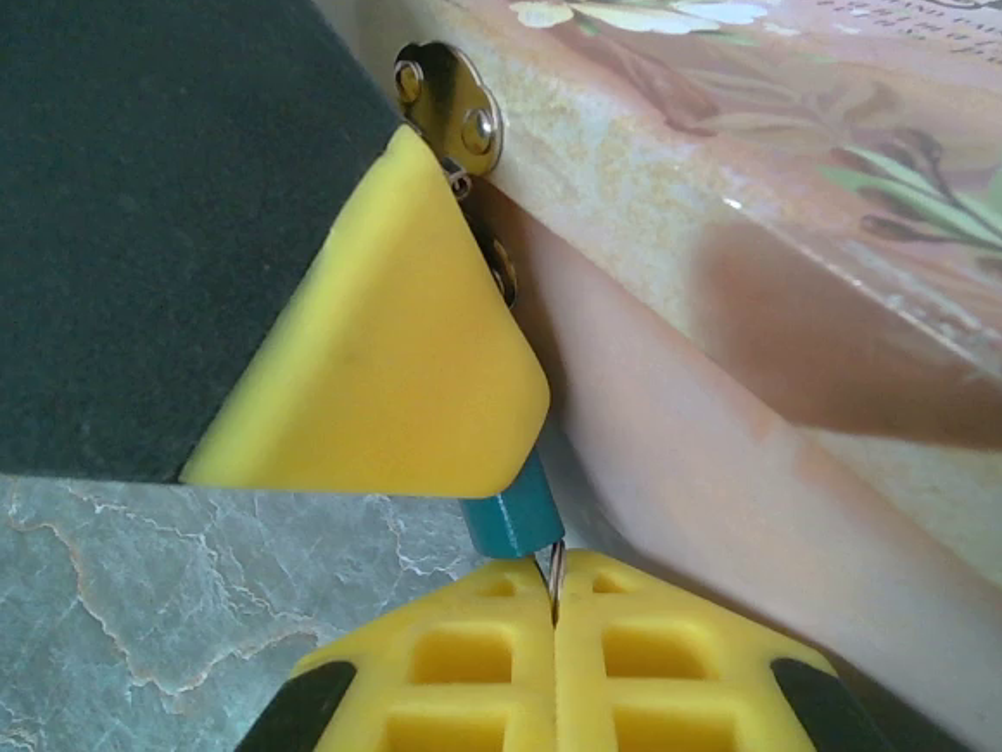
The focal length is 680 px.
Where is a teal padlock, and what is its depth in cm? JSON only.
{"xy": [515, 521], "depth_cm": 8.7}
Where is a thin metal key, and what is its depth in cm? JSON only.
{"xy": [553, 567], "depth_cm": 8.5}
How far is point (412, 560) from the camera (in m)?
0.20
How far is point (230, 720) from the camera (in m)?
0.18
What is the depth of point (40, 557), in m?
0.23
